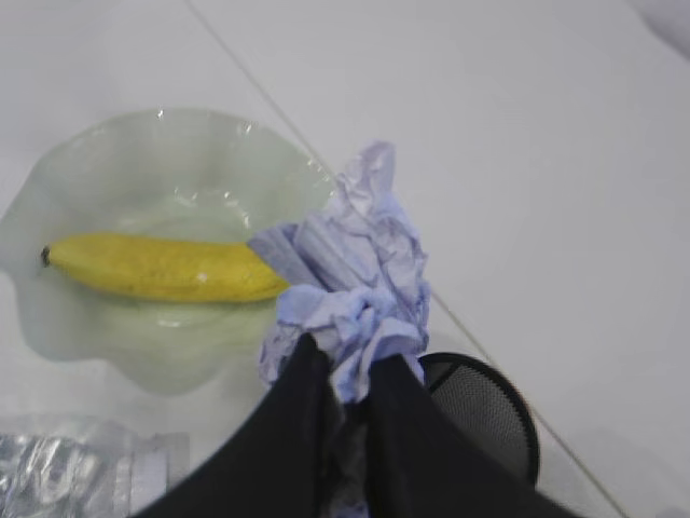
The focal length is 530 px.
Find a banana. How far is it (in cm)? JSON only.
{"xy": [142, 267], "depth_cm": 34.8}
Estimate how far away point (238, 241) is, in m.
0.411
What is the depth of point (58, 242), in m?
0.341
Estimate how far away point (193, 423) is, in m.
0.335
